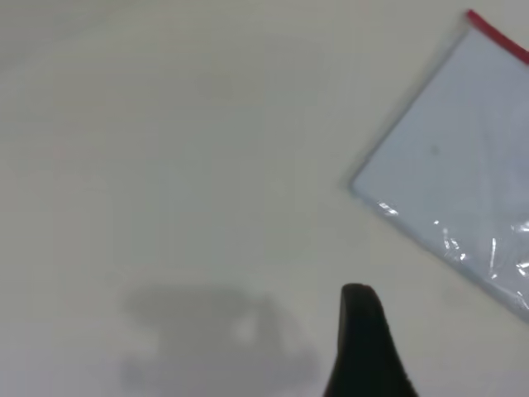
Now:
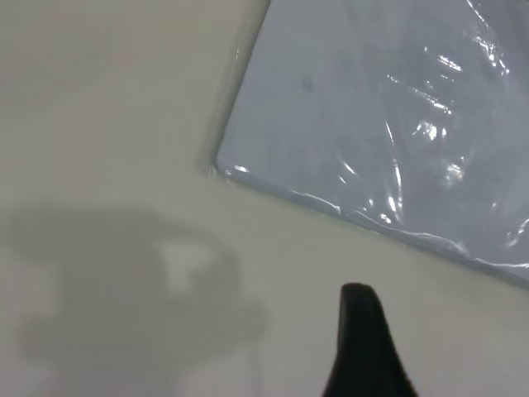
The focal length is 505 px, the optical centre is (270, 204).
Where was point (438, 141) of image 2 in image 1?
out of view
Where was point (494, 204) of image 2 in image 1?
out of view
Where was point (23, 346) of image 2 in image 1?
[193, 279]
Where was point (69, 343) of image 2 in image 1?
[222, 287]
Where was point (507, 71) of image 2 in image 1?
out of view
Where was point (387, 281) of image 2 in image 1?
[467, 321]
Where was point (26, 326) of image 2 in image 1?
[198, 266]
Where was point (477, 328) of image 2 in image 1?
out of view
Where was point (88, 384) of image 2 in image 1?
[226, 319]
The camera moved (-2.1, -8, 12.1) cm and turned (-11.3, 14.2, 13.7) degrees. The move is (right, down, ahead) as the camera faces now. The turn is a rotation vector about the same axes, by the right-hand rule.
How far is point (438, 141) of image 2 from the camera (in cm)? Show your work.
Match in image 1: out of view, so can't triangulate
Depth ≈ 40.6 cm
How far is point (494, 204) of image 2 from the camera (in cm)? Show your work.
Match in image 1: out of view, so can't triangulate
Depth ≈ 41.3 cm
